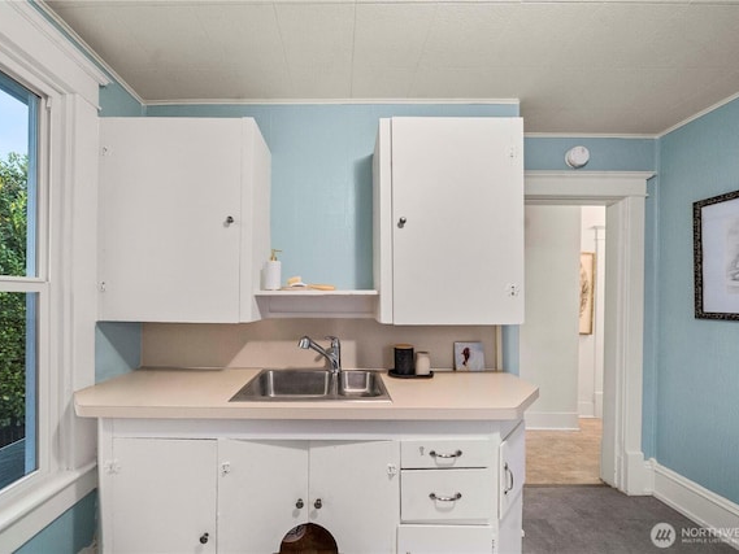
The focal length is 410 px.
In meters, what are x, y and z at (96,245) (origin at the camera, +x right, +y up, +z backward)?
(-1.16, 0.13, -1.68)

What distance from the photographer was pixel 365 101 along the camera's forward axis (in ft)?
6.99

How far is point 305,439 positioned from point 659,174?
106 inches

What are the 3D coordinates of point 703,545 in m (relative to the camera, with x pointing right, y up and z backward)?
(1.69, -1.36, -2.12)

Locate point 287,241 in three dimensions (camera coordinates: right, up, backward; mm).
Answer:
(-435, 185, -2126)

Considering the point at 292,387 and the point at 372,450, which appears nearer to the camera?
the point at 372,450

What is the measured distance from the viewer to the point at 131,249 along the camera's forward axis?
169 cm

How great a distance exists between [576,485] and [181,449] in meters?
2.57

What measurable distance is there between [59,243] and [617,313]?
3.07 m

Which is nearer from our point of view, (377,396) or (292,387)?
(377,396)

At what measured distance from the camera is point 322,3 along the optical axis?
1418mm

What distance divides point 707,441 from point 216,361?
8.77ft

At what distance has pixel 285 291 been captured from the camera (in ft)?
6.12

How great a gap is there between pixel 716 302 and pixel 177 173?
275 cm

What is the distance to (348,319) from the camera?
6.96 ft

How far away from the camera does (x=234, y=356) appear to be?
6.86 ft

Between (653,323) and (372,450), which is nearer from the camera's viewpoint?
(372,450)

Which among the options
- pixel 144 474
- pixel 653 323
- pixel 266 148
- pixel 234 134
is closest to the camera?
pixel 144 474

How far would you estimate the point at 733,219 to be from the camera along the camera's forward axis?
83.4 inches

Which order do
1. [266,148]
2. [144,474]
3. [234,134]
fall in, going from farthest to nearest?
[266,148], [234,134], [144,474]

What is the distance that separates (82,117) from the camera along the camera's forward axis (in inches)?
62.4

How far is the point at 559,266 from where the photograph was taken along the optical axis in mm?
3812

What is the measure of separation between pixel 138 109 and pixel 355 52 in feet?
3.92
